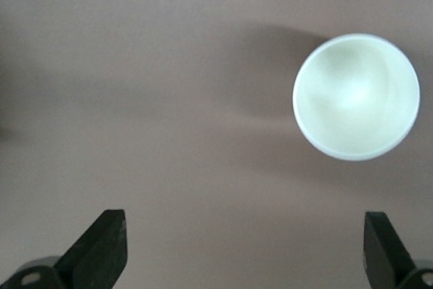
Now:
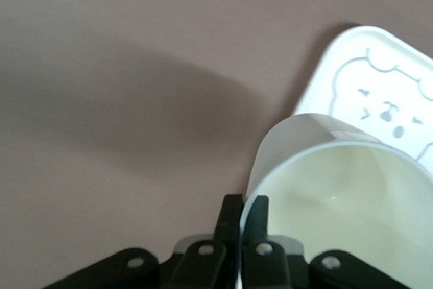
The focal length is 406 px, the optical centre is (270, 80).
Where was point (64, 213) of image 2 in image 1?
out of view
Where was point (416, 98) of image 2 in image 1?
out of view
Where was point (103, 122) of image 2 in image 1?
out of view
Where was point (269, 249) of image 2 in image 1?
on the gripper
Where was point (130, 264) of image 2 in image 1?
on the gripper
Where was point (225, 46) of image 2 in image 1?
out of view
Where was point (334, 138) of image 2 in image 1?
moved
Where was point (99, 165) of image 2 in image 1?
out of view
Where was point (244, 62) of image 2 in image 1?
out of view
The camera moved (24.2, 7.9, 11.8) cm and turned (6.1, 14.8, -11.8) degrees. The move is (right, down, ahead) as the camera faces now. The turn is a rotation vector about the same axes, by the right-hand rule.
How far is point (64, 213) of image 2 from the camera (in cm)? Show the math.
Match in image 1: out of view, so can't triangulate
Depth ~ 25.9 cm
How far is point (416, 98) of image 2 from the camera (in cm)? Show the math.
Match in image 1: out of view, so can't triangulate
Depth ~ 30.4 cm
